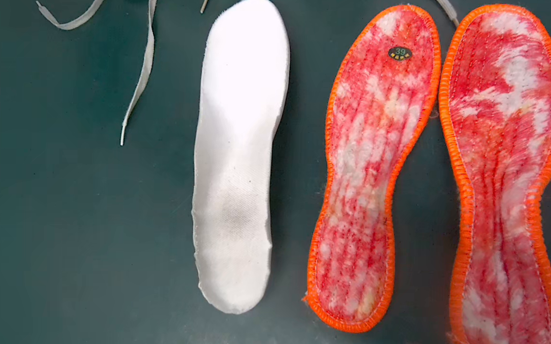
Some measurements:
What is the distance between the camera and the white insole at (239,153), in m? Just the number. 0.256
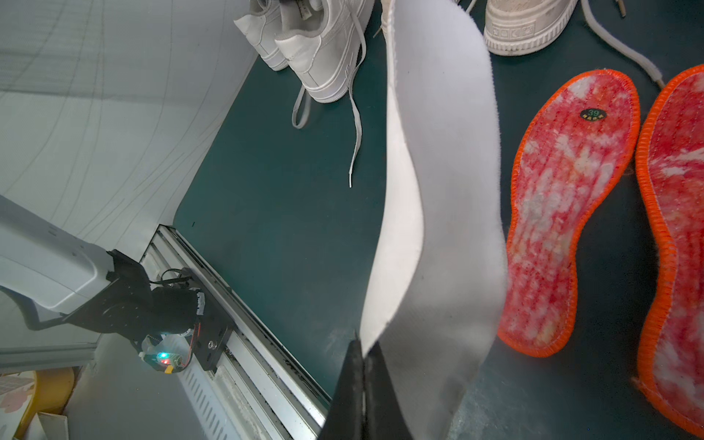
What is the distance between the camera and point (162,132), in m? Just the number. 0.534
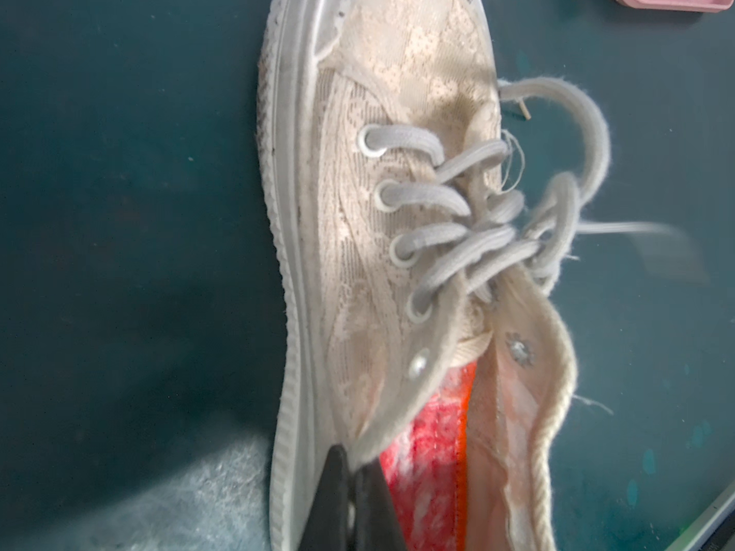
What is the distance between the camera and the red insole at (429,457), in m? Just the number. 0.107
